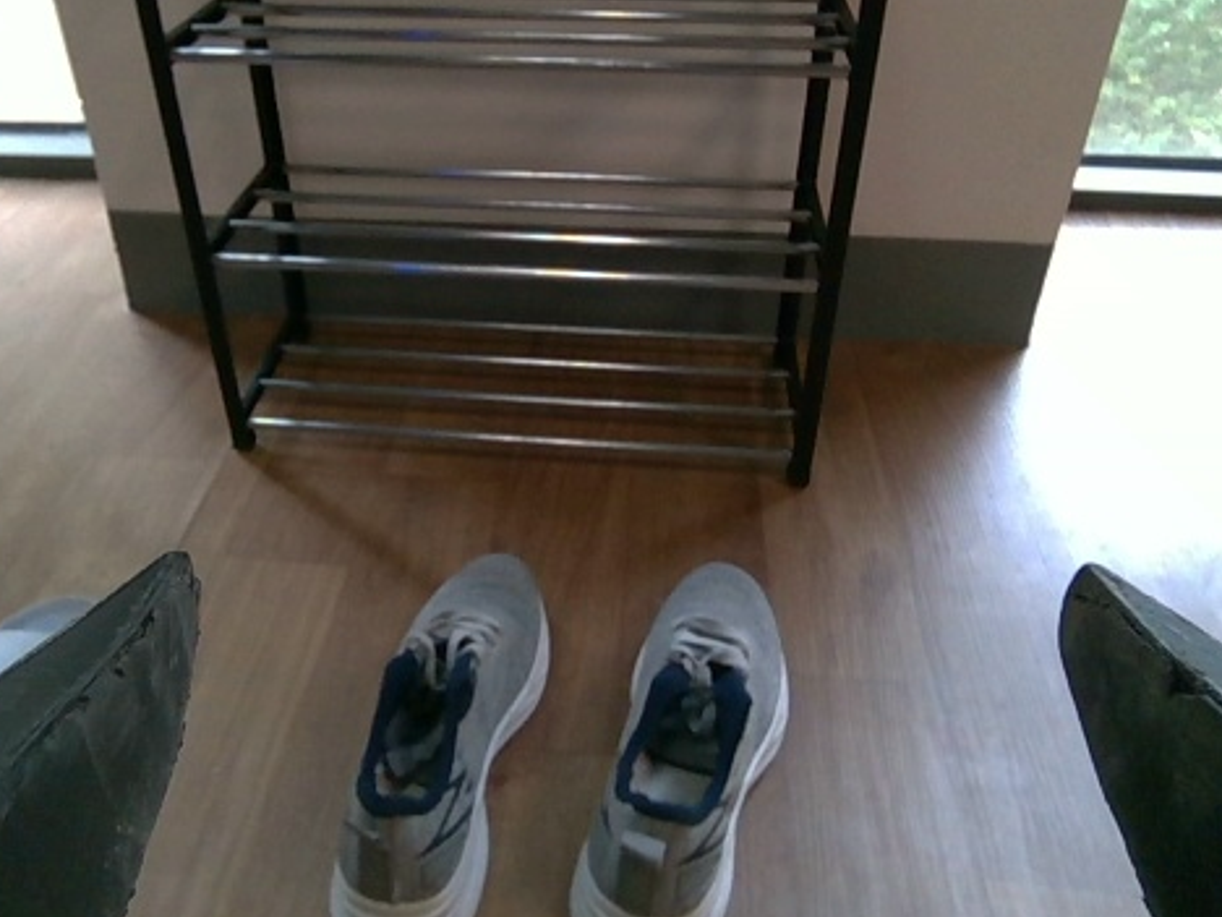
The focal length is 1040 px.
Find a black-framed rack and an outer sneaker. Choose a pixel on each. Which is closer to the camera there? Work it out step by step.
Black-framed rack: at (450, 377), depth ~ 105.4 cm
Outer sneaker: at (711, 683), depth ~ 62.0 cm
Compare the depths: 62.0 < 105.4
Closer: outer sneaker
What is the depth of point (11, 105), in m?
1.681
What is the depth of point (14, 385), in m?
1.029
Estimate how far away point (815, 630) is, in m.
0.759
